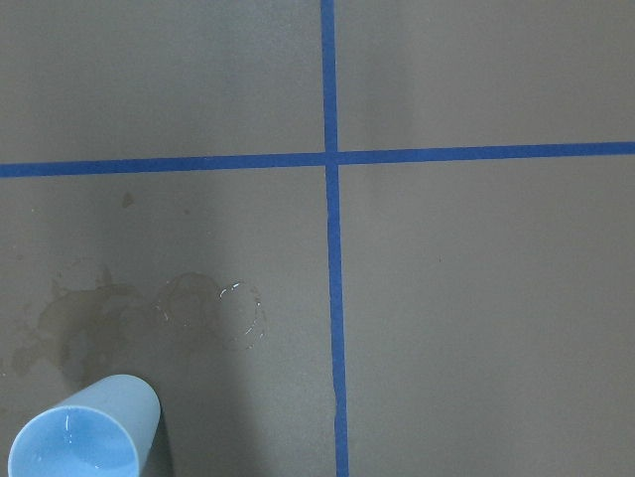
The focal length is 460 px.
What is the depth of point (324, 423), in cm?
36.5
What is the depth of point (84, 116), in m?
0.340
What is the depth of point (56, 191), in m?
0.342
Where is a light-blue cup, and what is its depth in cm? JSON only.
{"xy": [97, 434], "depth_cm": 34.0}
